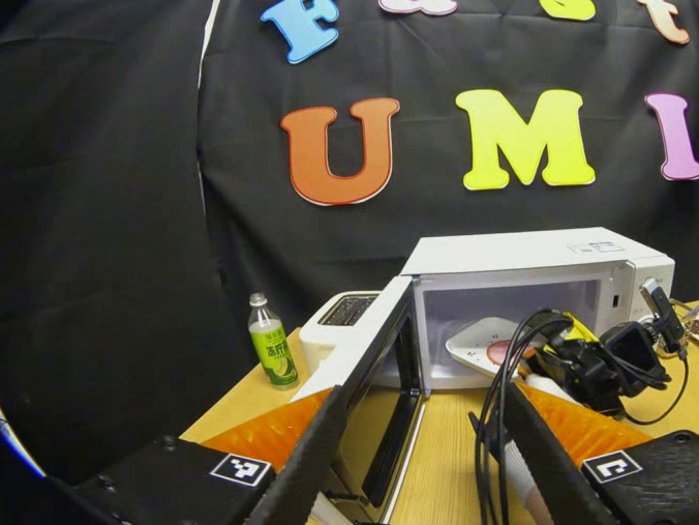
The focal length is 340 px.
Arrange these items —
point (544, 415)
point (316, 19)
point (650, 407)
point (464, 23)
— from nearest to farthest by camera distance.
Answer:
1. point (544, 415)
2. point (650, 407)
3. point (464, 23)
4. point (316, 19)

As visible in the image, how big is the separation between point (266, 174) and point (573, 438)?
84.6 centimetres

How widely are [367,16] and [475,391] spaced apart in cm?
103.5

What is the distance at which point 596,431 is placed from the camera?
0.076 meters

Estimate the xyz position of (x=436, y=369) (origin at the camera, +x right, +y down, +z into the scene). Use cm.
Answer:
(13.5, 20.1, 50.5)

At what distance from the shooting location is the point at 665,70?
43.6 centimetres

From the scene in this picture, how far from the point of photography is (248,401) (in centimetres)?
54.5

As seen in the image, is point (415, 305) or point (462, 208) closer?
point (415, 305)

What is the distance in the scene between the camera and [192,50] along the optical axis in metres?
0.682

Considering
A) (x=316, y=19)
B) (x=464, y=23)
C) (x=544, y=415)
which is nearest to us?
(x=544, y=415)

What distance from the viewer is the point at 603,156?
23.56 inches

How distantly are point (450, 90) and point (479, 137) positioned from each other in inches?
6.11

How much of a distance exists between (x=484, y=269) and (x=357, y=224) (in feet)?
1.446

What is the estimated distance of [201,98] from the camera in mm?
770

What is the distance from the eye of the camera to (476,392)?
47.5cm

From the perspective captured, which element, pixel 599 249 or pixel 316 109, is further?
pixel 316 109

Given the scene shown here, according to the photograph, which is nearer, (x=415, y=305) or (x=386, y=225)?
(x=415, y=305)

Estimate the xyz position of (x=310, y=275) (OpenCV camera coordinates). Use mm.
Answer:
(-101, 39, 844)

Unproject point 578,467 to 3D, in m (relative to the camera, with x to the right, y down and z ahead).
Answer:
(0.061, 0.073, 0.062)

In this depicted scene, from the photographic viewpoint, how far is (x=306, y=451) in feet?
0.317

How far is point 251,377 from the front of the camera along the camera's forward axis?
62.8cm

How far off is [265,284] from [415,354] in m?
0.556

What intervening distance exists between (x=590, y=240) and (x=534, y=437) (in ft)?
1.650
